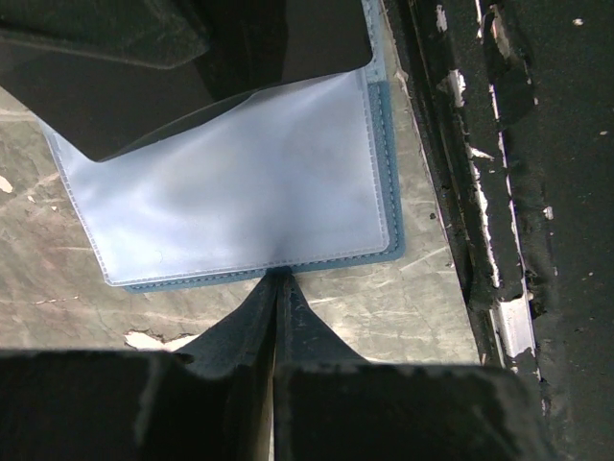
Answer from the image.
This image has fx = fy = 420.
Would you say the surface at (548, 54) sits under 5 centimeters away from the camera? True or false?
False.
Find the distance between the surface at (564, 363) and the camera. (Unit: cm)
Roughly 16.3 centimeters.
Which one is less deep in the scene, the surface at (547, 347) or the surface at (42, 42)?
The surface at (42, 42).
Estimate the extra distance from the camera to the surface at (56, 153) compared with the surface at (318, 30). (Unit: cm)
Roughly 3.1 centimeters.
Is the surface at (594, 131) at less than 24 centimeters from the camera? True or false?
True.
